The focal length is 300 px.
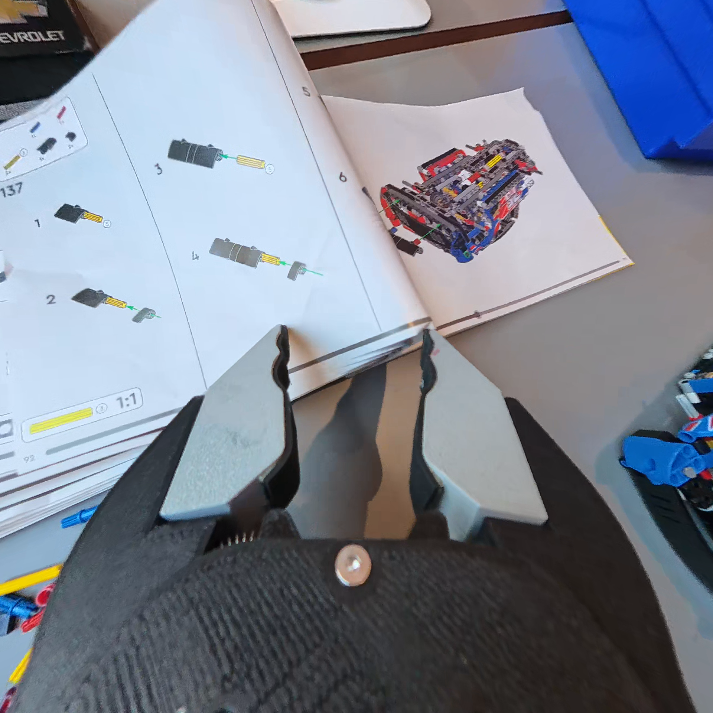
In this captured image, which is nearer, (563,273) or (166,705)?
(166,705)

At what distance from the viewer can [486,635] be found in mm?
43

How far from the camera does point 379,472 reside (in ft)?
0.56

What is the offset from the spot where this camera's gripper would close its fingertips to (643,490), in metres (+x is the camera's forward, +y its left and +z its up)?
(0.037, -0.181, -0.100)

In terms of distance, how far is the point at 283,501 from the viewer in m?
0.07

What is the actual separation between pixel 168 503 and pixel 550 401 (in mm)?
224

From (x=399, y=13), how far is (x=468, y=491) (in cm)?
42.0

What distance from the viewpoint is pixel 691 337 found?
0.25 meters

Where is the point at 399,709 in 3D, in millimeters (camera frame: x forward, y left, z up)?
(37, -5, -43)

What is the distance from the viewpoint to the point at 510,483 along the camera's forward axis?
6.7 cm

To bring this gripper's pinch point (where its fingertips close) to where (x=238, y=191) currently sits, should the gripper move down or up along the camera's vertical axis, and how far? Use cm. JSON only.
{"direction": "up", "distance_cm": 7.3}

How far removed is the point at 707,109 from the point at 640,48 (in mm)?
103

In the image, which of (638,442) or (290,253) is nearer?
(290,253)

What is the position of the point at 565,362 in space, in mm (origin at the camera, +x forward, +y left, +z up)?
(216, -151, -5)

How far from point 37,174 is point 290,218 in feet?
0.46

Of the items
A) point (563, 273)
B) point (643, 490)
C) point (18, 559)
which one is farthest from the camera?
point (563, 273)

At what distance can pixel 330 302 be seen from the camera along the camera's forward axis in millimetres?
150

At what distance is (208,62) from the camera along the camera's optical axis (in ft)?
0.54

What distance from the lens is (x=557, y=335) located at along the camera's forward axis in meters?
0.22

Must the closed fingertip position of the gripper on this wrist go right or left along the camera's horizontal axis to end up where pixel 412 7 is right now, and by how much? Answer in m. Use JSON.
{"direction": "right", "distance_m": 0.055}

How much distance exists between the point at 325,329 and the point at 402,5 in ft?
1.19

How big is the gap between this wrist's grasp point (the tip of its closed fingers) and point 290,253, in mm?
51

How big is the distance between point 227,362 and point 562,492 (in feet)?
0.47

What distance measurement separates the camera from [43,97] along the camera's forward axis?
0.636 feet

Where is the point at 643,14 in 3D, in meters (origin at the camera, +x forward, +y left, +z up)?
(0.285, -0.274, 0.326)

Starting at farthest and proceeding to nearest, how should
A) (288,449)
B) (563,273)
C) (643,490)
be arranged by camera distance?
(563,273), (643,490), (288,449)

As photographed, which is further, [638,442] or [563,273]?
[563,273]
